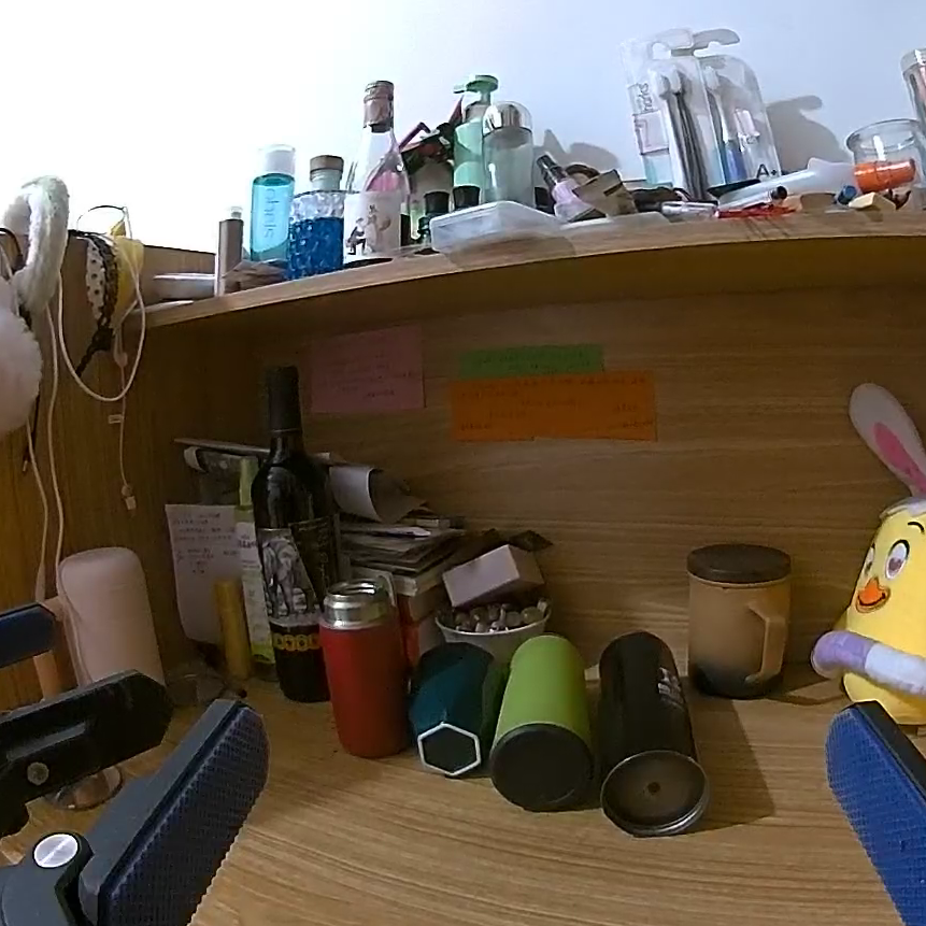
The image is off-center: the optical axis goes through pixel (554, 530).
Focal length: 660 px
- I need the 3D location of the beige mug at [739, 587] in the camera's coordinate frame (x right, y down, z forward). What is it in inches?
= 6.1, 2.1, 20.1
